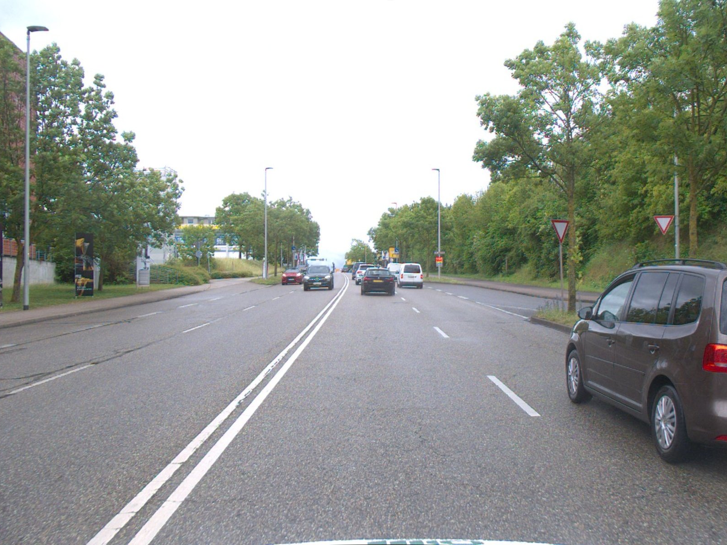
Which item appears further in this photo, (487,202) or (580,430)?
(487,202)

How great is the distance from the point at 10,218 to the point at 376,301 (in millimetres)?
16199

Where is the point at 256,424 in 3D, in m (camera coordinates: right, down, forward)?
(-1.06, 1.44, 7.32)

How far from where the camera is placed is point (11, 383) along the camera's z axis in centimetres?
1090

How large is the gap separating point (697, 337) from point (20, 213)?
1203 inches

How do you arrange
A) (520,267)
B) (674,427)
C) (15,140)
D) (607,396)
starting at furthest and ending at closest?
1. (520,267)
2. (15,140)
3. (607,396)
4. (674,427)

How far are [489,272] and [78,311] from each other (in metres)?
47.2

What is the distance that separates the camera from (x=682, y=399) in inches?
229

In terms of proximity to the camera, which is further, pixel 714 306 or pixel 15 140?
pixel 15 140

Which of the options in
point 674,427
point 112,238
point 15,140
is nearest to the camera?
point 674,427

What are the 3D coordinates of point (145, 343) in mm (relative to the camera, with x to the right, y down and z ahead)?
(-4773, 1481, 16227)

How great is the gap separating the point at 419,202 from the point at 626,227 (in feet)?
129

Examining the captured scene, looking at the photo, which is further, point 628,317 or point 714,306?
point 628,317

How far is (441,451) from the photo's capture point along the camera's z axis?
638 centimetres

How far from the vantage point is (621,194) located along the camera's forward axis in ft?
118

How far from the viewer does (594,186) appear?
45.3 metres

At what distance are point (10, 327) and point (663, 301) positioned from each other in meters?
21.2

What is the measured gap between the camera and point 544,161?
20656 millimetres

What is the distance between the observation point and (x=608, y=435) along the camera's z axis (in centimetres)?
685

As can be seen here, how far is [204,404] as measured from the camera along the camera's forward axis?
337 inches

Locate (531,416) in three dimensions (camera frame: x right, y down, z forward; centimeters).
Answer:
(178, 146, 773)

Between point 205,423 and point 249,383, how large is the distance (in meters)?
2.46

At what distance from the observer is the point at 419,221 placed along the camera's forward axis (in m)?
72.7
